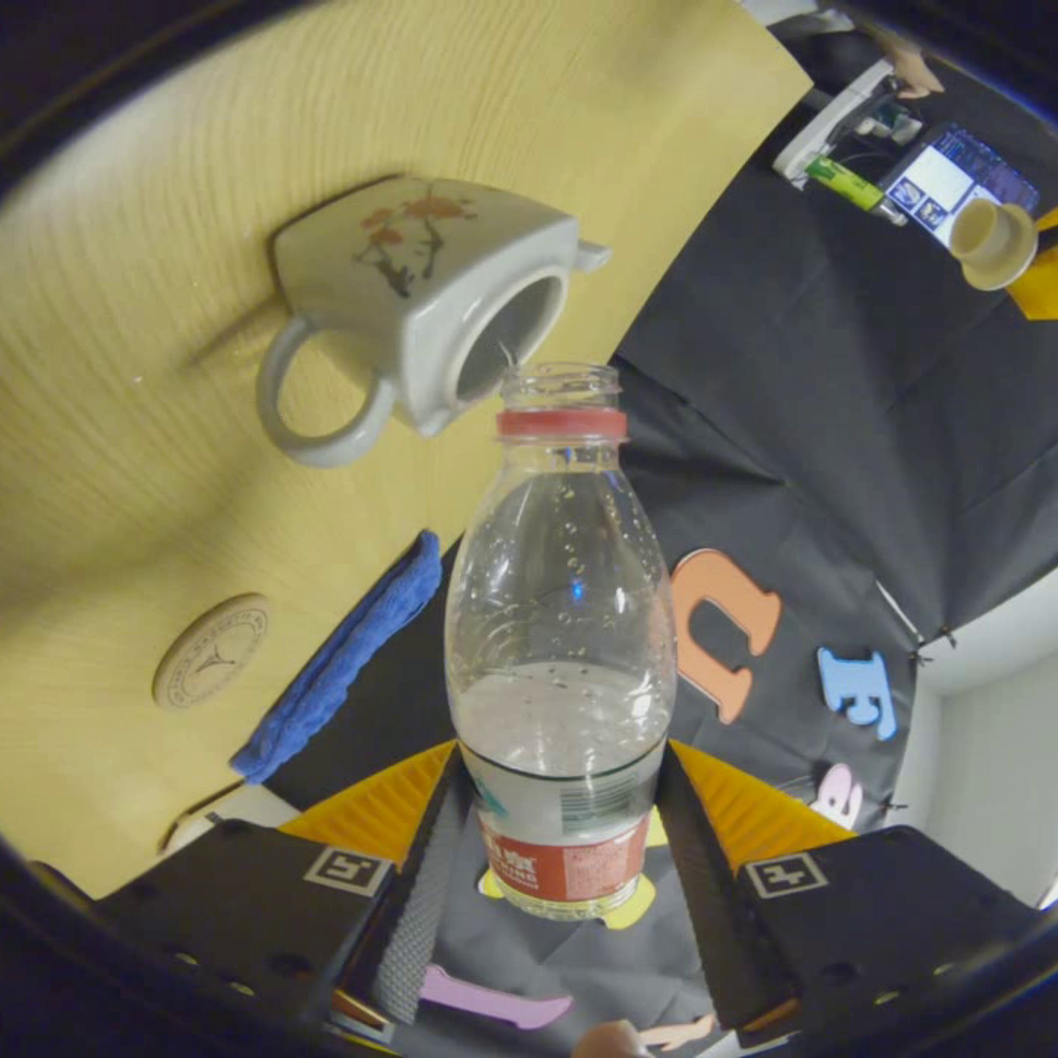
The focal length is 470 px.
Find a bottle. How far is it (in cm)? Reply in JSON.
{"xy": [557, 622], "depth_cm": 9.9}
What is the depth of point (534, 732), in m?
0.100
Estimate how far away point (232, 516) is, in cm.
16.9
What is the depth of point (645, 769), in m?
0.108
